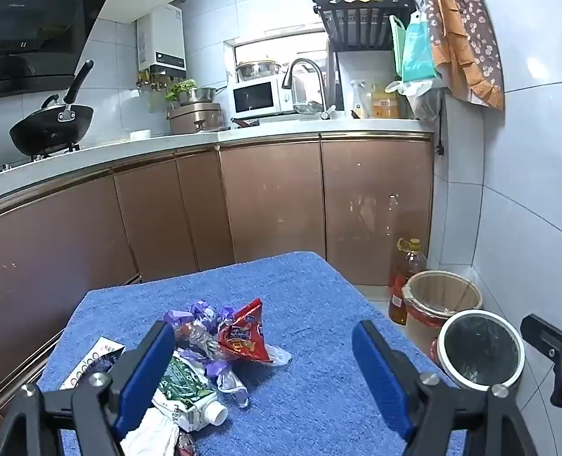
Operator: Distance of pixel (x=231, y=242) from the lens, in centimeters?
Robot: Approx. 130.3 cm.
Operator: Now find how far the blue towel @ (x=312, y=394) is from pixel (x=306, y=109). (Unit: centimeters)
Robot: Approx. 147.8 cm.
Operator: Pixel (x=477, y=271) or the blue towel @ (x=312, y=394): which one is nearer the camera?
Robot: The blue towel @ (x=312, y=394).
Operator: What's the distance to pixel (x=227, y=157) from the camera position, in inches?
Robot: Approx. 46.1 in.
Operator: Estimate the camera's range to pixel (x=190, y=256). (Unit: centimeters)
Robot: Approx. 98.3 cm.
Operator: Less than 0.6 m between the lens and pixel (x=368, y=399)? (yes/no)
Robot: Yes.
